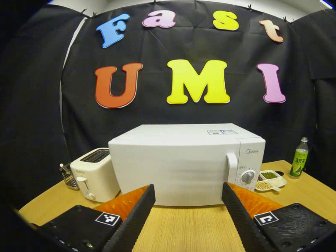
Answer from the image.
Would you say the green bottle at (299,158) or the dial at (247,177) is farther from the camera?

The green bottle

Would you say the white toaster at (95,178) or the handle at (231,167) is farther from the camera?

The white toaster

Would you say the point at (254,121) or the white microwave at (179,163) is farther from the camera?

The point at (254,121)

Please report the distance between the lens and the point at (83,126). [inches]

31.0 inches

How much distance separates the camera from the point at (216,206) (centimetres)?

34.5 centimetres

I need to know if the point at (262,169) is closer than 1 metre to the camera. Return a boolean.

True

